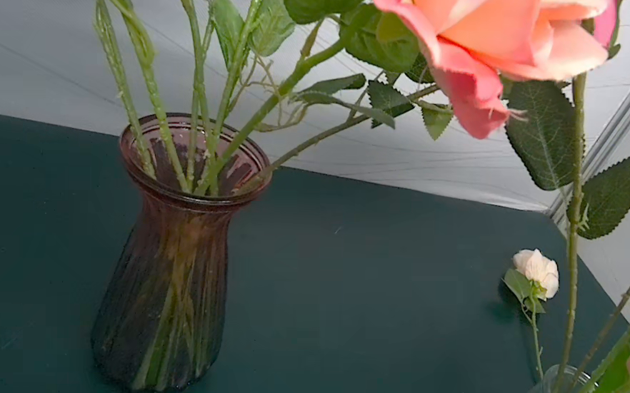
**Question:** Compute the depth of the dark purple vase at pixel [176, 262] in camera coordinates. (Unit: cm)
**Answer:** 39.5 centimeters

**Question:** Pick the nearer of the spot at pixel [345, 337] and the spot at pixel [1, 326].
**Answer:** the spot at pixel [1, 326]

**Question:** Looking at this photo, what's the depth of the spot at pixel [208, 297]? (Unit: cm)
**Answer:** 42.1 centimeters

